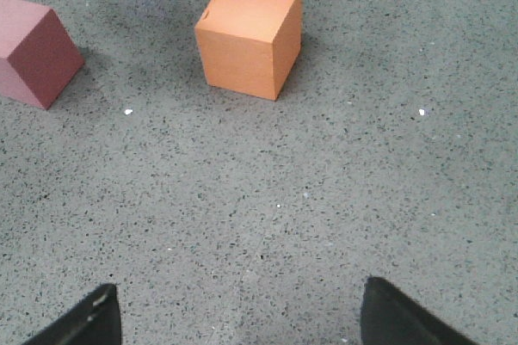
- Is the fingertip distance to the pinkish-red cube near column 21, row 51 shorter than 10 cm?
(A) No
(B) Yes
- (A)
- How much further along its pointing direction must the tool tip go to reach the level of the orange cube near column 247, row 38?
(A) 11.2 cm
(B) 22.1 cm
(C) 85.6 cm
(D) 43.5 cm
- (B)
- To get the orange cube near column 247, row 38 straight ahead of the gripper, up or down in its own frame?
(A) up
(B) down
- (A)
